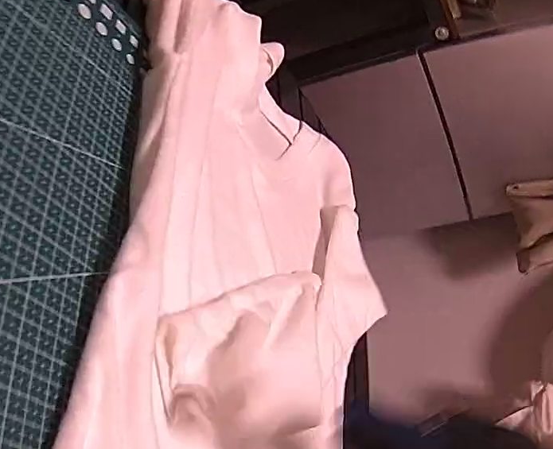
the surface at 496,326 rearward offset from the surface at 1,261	117.6cm
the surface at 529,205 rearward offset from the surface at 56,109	107.9cm
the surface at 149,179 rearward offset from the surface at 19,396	8.8cm
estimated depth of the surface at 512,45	115.0cm
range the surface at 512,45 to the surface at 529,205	39.4cm
